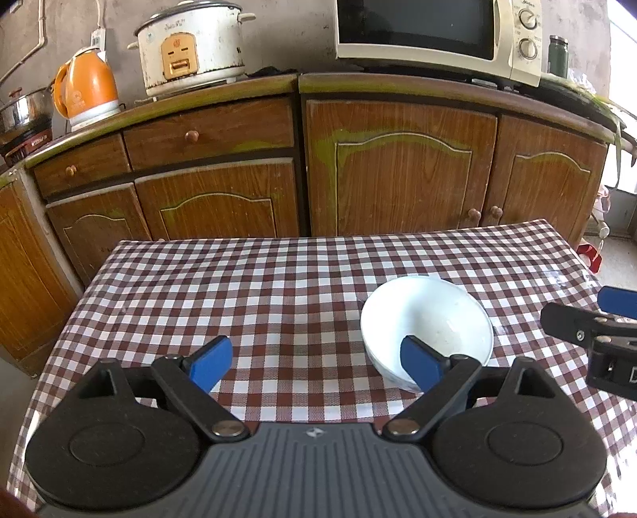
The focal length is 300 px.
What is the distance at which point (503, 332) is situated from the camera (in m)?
0.311

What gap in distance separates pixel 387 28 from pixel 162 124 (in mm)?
477

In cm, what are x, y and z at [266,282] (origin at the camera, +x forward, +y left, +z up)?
(40.0, 6.8, -1.6)

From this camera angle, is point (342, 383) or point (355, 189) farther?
point (355, 189)

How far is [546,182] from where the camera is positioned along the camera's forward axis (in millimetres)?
499

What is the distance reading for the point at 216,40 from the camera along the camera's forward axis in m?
0.484

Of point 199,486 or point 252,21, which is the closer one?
point 199,486

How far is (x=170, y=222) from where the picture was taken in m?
0.620

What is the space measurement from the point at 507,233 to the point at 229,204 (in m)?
0.567

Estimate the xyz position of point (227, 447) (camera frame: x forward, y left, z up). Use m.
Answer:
(0.053, 0.019, -0.038)

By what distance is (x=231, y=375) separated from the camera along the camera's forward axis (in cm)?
29.3

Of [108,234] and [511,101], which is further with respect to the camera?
[108,234]

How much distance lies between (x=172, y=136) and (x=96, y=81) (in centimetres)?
38.3

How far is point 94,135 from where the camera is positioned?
1.533ft

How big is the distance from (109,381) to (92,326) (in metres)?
0.365

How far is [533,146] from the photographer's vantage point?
1.494 feet

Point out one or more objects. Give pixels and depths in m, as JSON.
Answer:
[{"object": "checked tablecloth", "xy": [255, 287], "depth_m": 0.393}]

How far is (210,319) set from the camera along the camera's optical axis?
0.355 m
